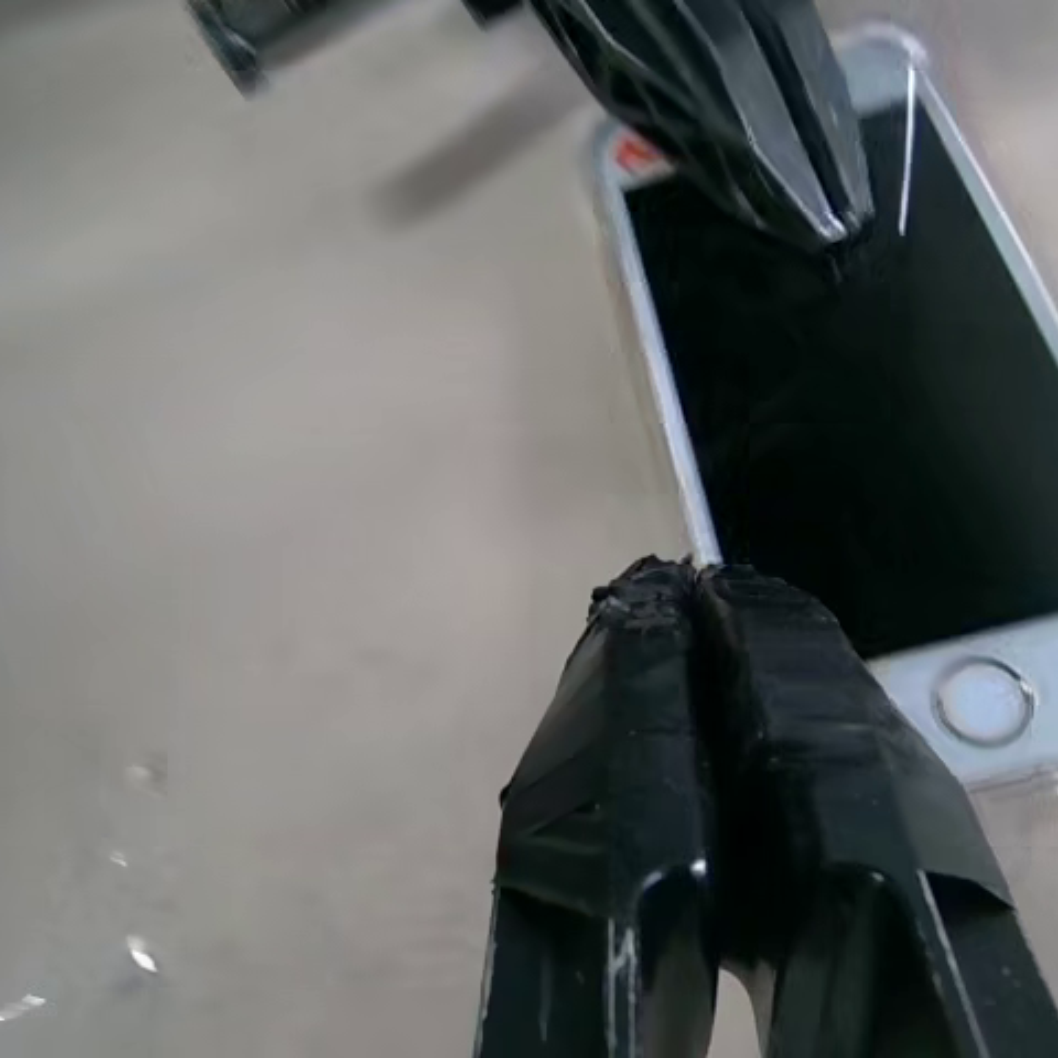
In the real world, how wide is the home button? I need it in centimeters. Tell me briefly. Somewhere near 1.1 cm.
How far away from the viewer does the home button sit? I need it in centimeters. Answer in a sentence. The depth is 10.6 cm.
